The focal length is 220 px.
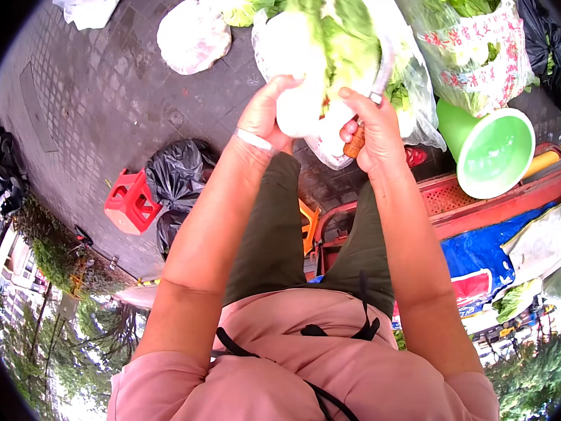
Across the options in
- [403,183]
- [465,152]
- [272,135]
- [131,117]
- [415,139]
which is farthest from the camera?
[131,117]

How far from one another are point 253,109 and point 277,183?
29.1cm

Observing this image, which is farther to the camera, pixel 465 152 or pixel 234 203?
pixel 465 152

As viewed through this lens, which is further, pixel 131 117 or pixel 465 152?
pixel 131 117

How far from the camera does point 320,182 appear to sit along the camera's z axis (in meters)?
0.993

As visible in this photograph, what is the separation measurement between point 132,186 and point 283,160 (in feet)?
3.061

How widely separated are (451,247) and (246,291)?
0.690 meters

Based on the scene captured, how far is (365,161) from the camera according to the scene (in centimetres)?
25.9

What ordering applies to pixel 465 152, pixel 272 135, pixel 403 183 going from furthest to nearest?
pixel 465 152 → pixel 272 135 → pixel 403 183

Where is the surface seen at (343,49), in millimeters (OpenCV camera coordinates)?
(71, -190, 193)

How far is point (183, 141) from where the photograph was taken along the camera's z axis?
2.868ft

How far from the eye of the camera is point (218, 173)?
0.819 feet

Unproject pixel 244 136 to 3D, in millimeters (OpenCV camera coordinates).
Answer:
(-44, -89, 247)

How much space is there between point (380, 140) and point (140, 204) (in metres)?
1.485

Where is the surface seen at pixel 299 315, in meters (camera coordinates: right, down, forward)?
(0.027, 0.159, 0.298)

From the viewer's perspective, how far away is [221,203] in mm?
240

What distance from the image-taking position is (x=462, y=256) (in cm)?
51.5

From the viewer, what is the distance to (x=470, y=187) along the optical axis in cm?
46.7

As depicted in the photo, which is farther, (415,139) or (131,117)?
(131,117)

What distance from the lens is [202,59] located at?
0.544 meters

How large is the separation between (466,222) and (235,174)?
80.0 centimetres

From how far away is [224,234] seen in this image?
0.237 metres

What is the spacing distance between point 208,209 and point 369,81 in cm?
25.3
